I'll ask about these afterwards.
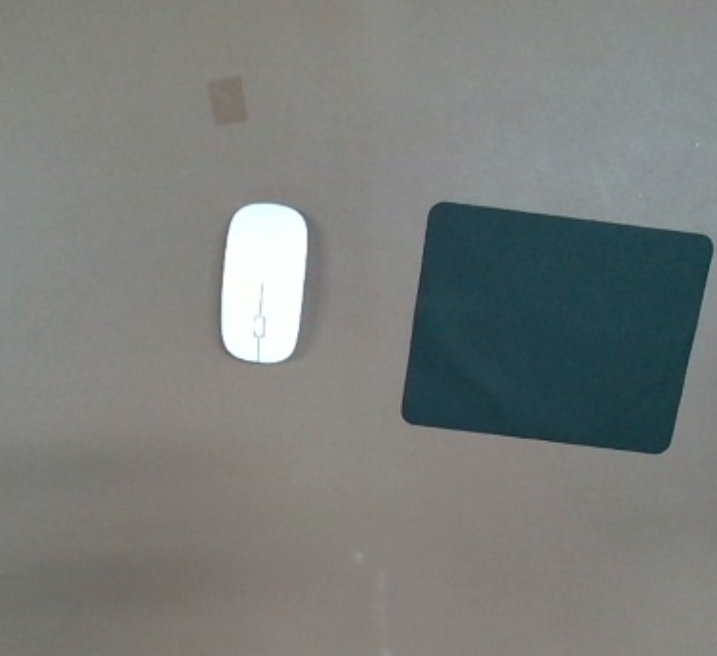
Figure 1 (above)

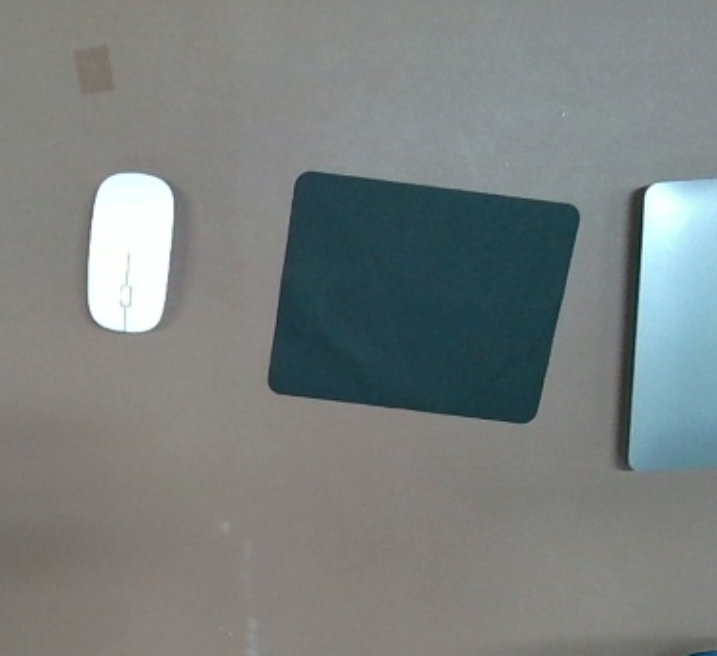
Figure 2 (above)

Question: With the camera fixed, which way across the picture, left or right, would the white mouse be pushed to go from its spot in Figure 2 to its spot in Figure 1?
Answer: right

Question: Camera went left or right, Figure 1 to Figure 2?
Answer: right

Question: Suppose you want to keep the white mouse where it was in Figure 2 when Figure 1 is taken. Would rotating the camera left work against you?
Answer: yes

